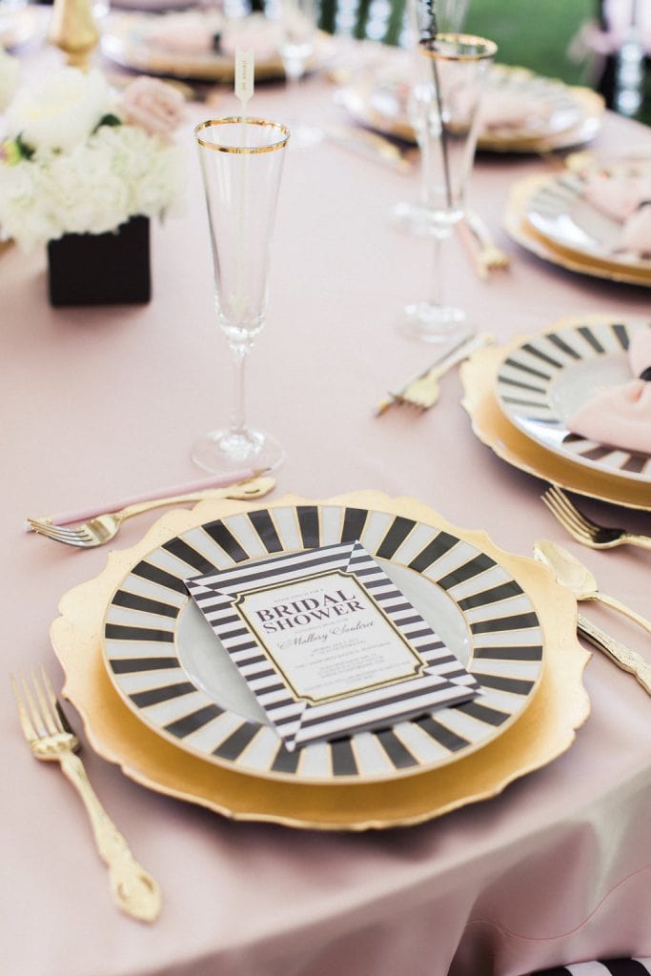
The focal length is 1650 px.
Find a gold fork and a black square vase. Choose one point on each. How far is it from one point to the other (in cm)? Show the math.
Gold fork: at (106, 832), depth ≈ 92.2 cm
Black square vase: at (102, 267), depth ≈ 149.6 cm
Difference in the image plane ≈ 40.0 cm
Depth difference = 149.6 - 92.2 = 57.4 cm
Distance = √(difference in the image plane² + depth difference²) = √(40.0² + 57.4²) = 70.0 cm
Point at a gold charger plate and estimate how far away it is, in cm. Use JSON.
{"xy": [296, 797], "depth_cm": 93.1}
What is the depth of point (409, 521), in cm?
114.8
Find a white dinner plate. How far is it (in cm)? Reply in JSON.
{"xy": [225, 703], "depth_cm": 97.8}
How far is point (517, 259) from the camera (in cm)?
168.3
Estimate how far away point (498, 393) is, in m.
1.321
